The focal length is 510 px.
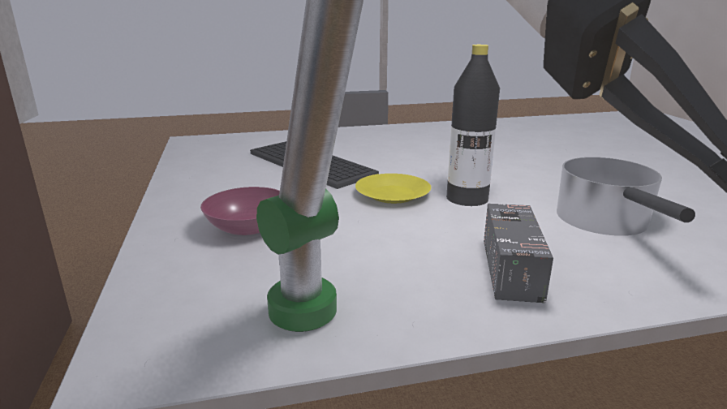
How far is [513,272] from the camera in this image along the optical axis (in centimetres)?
70.5

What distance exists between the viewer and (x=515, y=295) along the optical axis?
718 millimetres

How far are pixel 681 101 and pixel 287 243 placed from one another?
1.398 ft

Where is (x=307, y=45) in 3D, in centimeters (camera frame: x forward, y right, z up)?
(49.4, -5.5, 15.5)

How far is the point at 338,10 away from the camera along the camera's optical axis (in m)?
0.468

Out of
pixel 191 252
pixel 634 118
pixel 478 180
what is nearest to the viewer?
pixel 634 118

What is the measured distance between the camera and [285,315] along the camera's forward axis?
25.45 inches

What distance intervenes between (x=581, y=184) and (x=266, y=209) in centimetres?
59.2

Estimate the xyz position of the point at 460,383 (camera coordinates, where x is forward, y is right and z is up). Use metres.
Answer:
(1.622, 0.309, -0.570)

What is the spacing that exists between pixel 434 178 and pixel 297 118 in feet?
2.288

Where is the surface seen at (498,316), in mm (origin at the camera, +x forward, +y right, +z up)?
(688, 183, -152)

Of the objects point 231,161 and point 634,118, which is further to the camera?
point 231,161

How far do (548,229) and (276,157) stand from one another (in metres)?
0.685

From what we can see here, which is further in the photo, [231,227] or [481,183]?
[481,183]

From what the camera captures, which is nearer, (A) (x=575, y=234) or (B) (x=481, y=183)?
(A) (x=575, y=234)

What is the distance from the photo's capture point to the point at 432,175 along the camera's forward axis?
1210 millimetres

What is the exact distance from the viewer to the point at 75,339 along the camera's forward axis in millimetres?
1824

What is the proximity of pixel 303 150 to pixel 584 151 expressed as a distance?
1077 mm

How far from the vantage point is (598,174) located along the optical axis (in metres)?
1.040

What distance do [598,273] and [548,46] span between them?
54.4 centimetres

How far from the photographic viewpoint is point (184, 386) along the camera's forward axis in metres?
0.567

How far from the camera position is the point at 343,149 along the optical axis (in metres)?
1.406

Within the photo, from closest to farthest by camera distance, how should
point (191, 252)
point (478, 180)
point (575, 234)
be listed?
point (191, 252) → point (575, 234) → point (478, 180)
